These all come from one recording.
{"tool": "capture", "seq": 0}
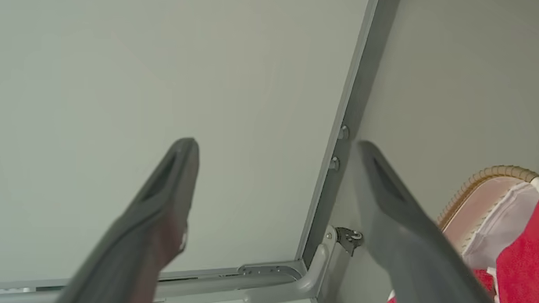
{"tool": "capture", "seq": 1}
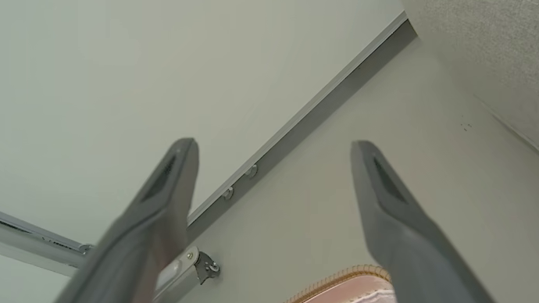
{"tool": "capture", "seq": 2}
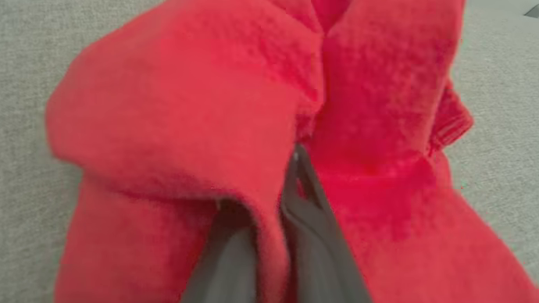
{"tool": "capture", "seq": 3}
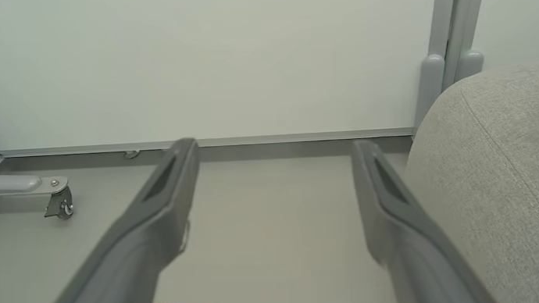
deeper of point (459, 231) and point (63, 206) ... point (63, 206)
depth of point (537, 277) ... 26.5 centimeters
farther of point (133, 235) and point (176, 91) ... point (176, 91)
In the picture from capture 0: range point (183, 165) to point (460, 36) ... 63.2 centimeters
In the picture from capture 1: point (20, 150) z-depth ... 76.4 centimeters
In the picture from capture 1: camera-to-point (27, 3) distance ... 60.1 centimeters
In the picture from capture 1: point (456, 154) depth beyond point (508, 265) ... 11.8 centimeters
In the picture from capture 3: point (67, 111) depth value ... 78.8 centimeters
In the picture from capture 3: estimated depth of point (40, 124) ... 81.2 centimeters
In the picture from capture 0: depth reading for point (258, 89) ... 76.8 centimeters
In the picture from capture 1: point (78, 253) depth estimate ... 94.7 centimeters
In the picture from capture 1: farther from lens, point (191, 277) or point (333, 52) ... point (191, 277)
